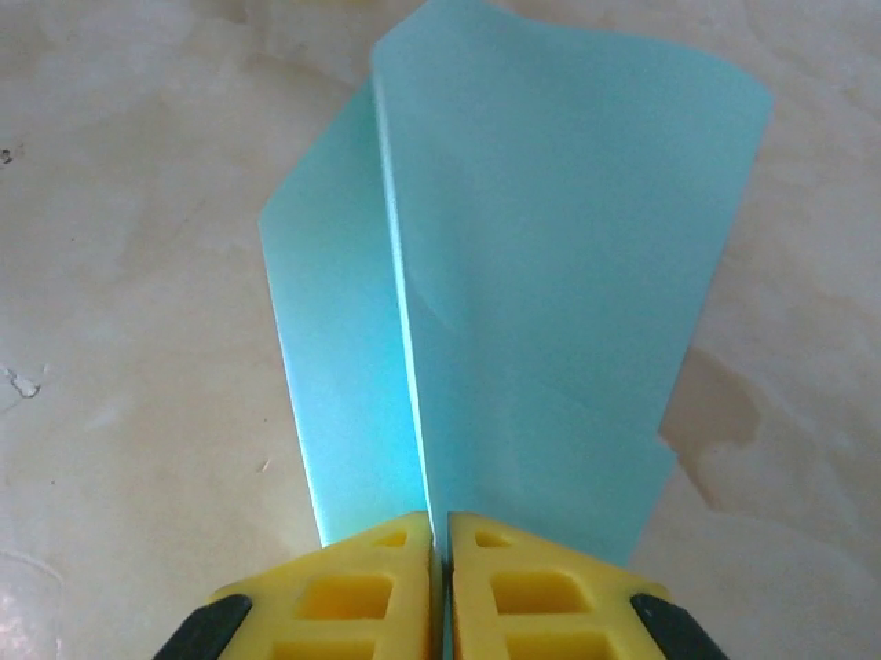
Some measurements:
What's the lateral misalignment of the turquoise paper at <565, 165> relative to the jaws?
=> From here, 3.0 centimeters right.
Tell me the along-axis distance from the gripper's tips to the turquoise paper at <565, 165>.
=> 6.9 centimeters more.
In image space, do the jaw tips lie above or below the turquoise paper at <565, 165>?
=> In the picture, the jaw tips are below the turquoise paper at <565, 165>.
